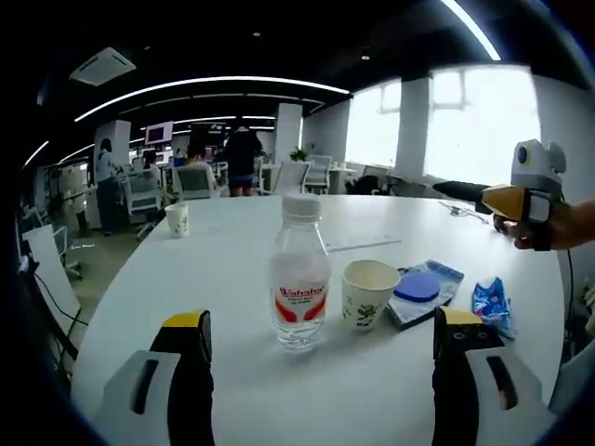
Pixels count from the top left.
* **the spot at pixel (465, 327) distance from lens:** 7 cm
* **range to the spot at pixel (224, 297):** 27 cm
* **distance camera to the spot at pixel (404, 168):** 291 cm
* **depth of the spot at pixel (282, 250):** 16 cm
